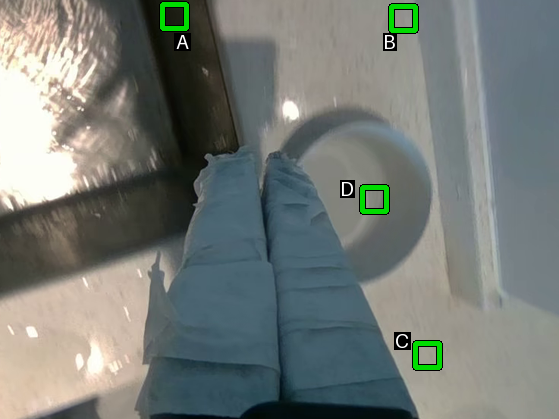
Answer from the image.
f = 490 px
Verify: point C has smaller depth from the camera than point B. no
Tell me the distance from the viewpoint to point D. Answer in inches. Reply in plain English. From the lens, point D is about 16.2 in away.
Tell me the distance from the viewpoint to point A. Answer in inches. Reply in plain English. Measured from the camera, point A is 16.8 in away.
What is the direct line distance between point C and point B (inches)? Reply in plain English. The direct distance between point C and point B works out to 11.5 in.
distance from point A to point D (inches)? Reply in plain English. From point A to point D it is 9.3 in.
